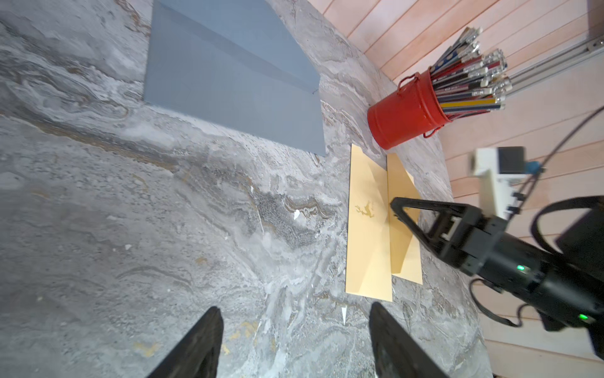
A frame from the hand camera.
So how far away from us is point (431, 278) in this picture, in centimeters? 42.6cm
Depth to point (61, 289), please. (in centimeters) 12.6cm
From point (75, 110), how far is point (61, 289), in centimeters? 11.2cm
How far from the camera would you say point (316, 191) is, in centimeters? 27.8cm
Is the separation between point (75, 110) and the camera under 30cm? Yes
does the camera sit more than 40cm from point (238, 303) No
